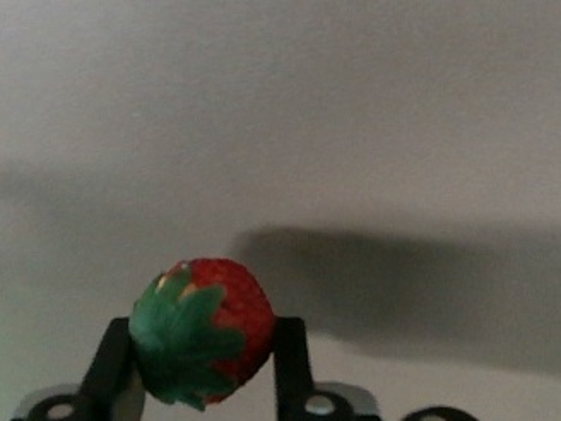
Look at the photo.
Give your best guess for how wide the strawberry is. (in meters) 0.031
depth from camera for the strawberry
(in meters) 0.137
